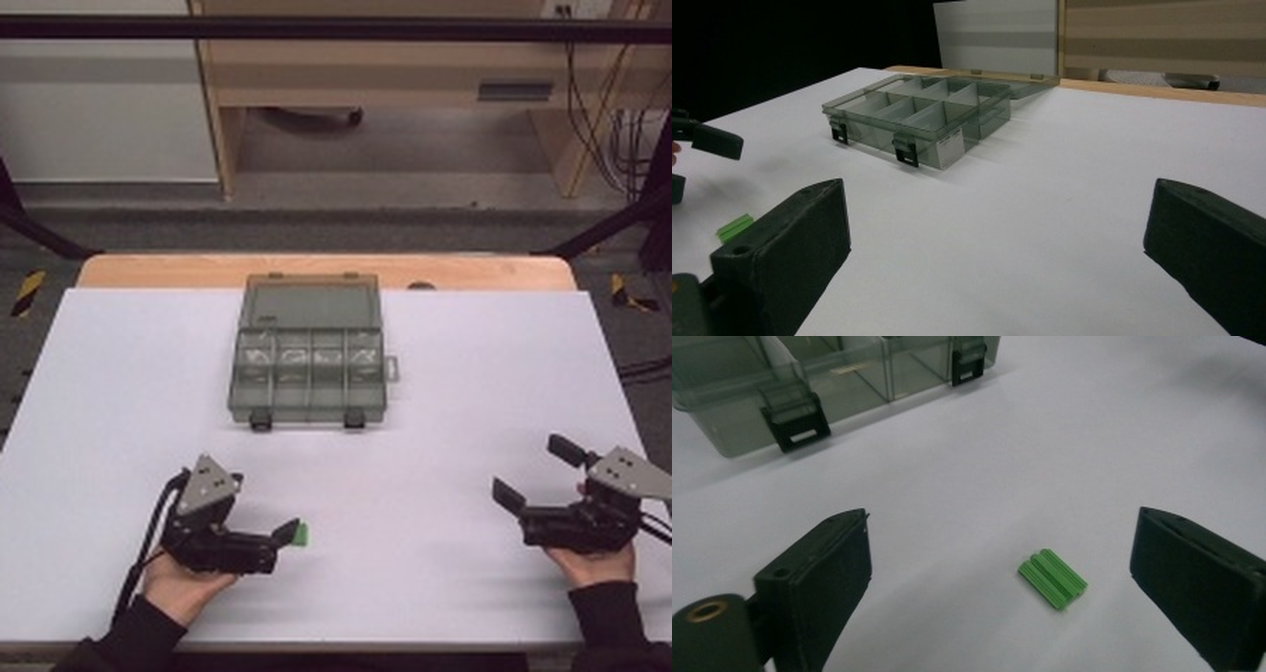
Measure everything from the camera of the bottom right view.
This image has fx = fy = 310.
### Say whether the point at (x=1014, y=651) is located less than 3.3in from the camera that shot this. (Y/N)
N

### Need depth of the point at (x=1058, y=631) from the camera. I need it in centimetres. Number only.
12.8

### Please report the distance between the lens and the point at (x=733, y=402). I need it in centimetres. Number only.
13.5

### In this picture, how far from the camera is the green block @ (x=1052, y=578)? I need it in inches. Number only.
5.4

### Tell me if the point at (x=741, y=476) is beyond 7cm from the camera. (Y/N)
Y

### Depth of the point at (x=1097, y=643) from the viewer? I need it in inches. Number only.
5.0

